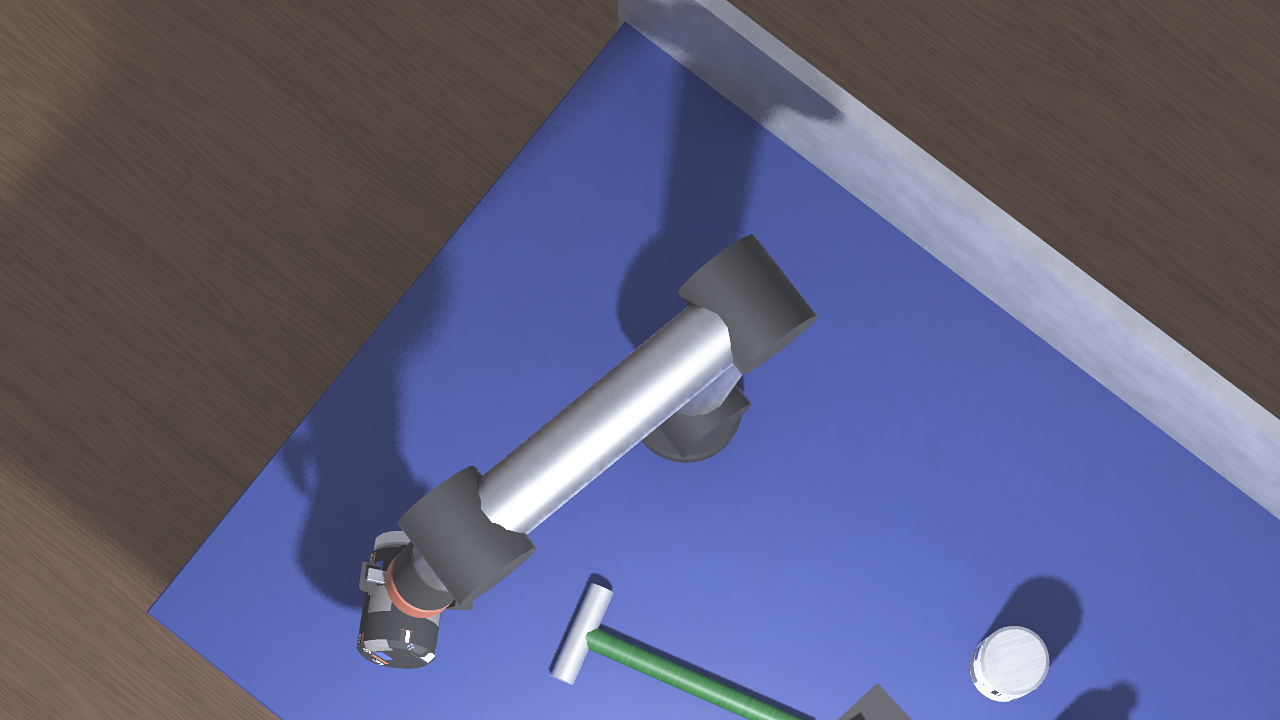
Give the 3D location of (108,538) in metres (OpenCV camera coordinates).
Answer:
(-0.698, 0.234, 4.449)

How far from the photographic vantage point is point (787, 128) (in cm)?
375.1

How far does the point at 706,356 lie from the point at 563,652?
0.510 meters

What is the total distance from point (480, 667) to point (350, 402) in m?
0.328

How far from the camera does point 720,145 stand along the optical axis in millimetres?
3815

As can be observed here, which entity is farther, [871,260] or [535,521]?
[871,260]

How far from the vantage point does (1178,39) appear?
4.581 meters

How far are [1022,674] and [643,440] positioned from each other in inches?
19.22

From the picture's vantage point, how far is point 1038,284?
3589 millimetres

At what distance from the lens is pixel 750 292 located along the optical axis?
130.57 inches

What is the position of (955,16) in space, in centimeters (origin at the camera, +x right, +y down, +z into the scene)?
(42.7, -46.5, 458.2)

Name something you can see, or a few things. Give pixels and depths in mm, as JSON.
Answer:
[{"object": "can", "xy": [1009, 663], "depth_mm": 3611}]

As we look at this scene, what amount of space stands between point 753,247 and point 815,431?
471mm

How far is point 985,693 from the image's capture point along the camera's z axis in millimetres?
3691

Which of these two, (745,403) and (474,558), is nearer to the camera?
(474,558)

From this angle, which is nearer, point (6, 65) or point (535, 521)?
point (535, 521)

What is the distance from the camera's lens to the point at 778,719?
3.682 metres

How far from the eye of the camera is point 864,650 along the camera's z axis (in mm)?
3721
